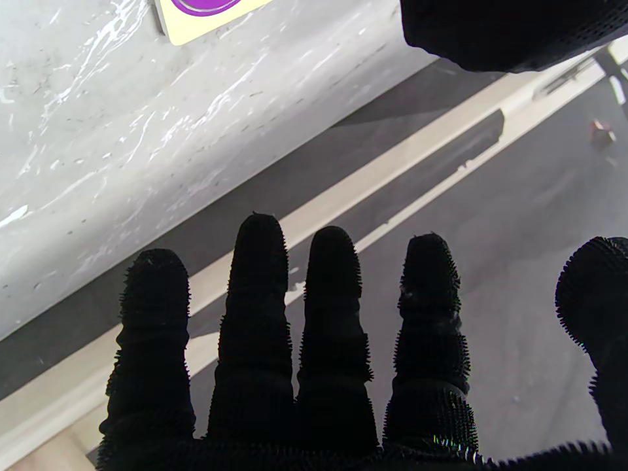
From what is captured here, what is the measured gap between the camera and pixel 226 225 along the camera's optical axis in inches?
18.72

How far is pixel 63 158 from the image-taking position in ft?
0.64

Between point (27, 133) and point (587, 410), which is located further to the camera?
point (587, 410)

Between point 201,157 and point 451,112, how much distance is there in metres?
0.43

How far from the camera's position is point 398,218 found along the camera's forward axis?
546 millimetres

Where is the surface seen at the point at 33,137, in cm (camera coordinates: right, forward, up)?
(-12.7, 16.6, 4.5)

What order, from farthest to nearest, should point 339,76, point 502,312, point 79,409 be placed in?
point 502,312 → point 79,409 → point 339,76

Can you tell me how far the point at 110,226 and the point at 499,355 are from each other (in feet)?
1.90

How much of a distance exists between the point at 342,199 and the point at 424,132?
174 mm

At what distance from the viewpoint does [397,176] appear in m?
0.55

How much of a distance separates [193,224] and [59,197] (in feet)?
0.79

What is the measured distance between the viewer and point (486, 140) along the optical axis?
0.58 m

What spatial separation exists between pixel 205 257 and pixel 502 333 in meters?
0.48

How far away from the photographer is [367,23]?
0.29 meters

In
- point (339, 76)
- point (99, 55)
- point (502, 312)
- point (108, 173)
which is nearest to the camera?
point (99, 55)

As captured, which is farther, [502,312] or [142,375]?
[502,312]

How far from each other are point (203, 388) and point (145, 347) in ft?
1.30

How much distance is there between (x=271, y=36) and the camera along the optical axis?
219 millimetres

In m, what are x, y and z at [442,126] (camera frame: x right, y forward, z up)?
(0.206, 0.565, 0.174)

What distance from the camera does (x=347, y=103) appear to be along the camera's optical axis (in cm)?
46.9

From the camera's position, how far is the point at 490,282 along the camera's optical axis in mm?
575

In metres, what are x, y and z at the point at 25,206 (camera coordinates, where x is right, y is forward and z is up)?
(-0.165, 0.210, 0.017)

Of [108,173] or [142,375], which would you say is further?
[108,173]
